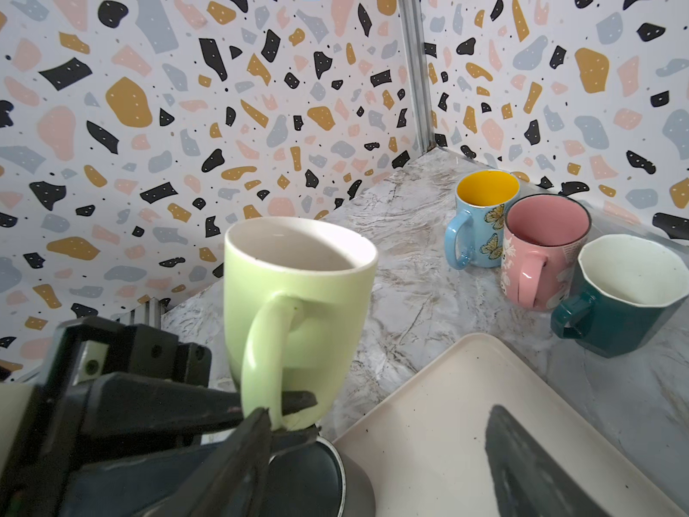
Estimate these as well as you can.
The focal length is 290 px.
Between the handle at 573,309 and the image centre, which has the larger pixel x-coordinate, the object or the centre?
the object
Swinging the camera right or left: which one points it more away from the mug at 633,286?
left
